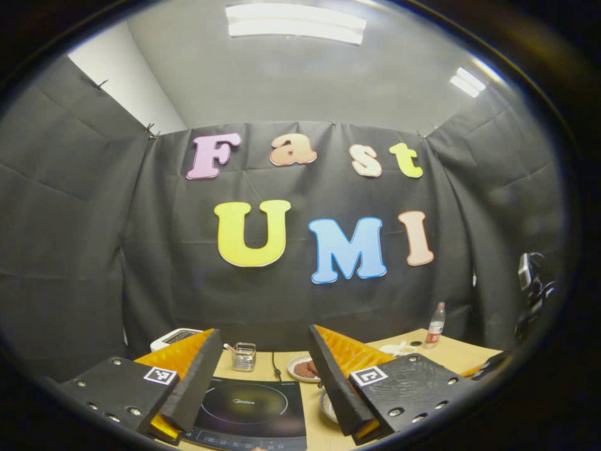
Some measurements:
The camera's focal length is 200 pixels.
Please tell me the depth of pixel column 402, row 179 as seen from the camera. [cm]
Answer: The camera sees pixel column 402, row 179 at a depth of 106.9 cm.
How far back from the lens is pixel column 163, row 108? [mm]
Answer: The distance between the lens and pixel column 163, row 108 is 1646 mm.
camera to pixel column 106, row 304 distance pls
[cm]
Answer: Pixel column 106, row 304 sits 47.7 cm from the camera.
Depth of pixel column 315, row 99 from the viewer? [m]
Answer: Looking through the camera, pixel column 315, row 99 is about 2.112 m away.
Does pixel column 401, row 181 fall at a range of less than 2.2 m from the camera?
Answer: yes
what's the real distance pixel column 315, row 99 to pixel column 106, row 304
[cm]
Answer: The distance from pixel column 315, row 99 to pixel column 106, row 304 is 295.2 cm.
